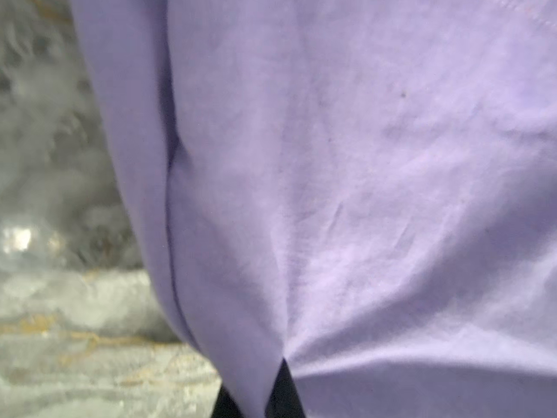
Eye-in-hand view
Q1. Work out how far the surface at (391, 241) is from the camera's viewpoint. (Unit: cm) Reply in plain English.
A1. The depth is 10.1 centimeters.

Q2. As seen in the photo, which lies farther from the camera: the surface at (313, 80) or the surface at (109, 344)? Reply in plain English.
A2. The farther one is the surface at (109, 344).

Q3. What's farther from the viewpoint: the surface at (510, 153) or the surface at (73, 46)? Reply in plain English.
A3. That would be the surface at (510, 153).

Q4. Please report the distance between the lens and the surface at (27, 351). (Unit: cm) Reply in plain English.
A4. The depth is 9.5 centimeters.

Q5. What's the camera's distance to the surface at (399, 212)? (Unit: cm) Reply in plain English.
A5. About 9.9 centimeters.

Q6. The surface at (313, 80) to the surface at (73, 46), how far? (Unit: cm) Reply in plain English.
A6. The distance is about 6.1 centimeters.

